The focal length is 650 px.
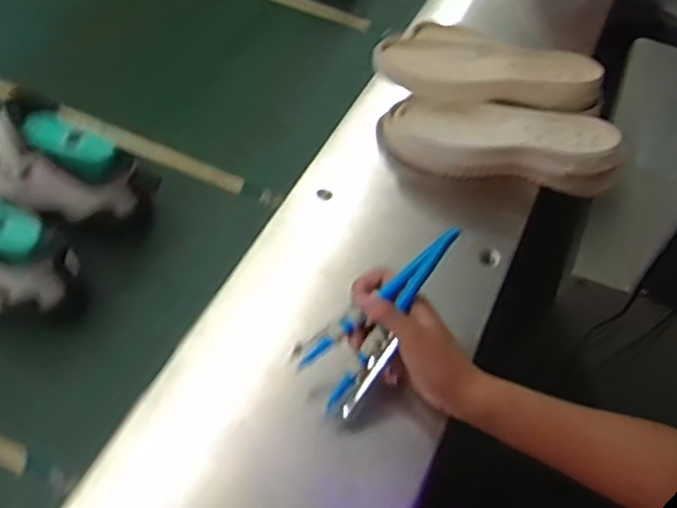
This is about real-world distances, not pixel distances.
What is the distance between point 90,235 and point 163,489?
10.12 inches

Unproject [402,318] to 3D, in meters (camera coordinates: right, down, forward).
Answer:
(0.050, 0.049, 0.499)

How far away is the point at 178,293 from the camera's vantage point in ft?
2.179

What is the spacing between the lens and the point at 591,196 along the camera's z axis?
2.133 feet

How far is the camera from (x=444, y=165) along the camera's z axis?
2.169 feet

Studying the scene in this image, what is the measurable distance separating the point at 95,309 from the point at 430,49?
43.6 centimetres

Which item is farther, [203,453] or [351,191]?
[351,191]

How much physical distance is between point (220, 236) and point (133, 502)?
0.258 meters

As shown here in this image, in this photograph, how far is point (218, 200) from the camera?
702 mm

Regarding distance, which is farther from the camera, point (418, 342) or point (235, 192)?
point (235, 192)

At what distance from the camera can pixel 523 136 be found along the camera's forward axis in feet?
2.082

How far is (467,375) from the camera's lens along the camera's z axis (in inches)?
19.75

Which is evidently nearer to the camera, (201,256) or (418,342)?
(418,342)

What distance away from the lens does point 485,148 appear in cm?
62.5

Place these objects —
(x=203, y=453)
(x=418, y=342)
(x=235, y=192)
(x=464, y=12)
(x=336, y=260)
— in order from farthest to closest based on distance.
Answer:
(x=464, y=12) → (x=235, y=192) → (x=336, y=260) → (x=203, y=453) → (x=418, y=342)

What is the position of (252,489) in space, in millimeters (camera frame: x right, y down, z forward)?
(-64, 182, 536)

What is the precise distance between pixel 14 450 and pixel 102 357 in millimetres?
96

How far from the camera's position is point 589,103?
656mm

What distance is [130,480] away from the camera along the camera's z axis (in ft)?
1.787

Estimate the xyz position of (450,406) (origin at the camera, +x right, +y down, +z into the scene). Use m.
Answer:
(0.089, 0.119, 0.513)

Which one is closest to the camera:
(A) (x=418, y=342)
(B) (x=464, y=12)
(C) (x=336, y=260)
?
(A) (x=418, y=342)

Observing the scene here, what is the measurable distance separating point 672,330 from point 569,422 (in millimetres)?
259

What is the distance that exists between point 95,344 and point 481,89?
446 millimetres
